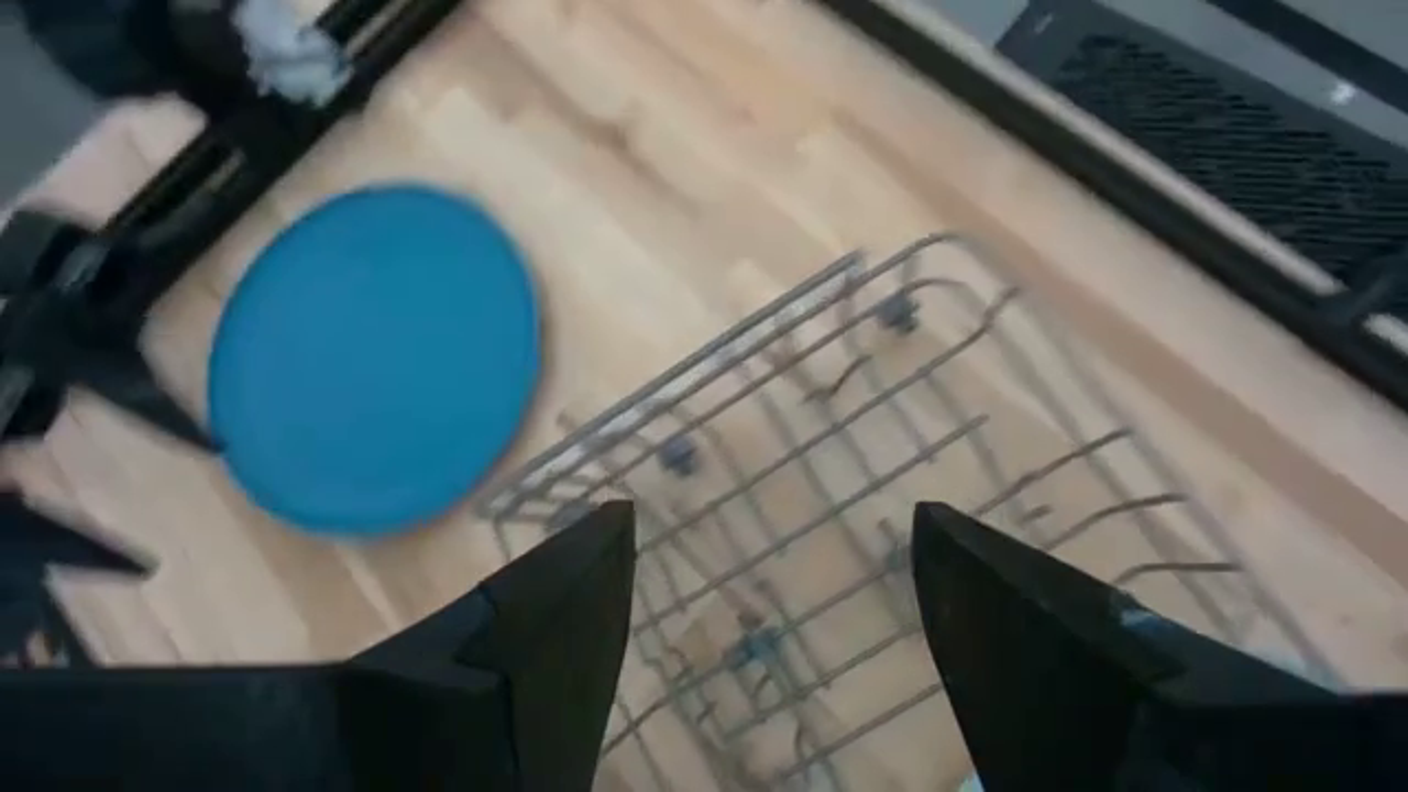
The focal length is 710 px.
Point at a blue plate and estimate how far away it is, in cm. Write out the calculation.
Location: (379, 344)
Opposite edges: (246, 490), (503, 233)
Span in the image = sqrt((503 - 246)**2 + (490 - 233)**2) = 363 px
Real span ~ 25.6 cm
Distance from the camera = focal length * real span / span in the image = 710 * 25.6 / 363 = 50.1 cm
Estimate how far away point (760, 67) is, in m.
0.519
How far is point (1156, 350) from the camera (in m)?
0.434
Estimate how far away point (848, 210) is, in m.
0.486
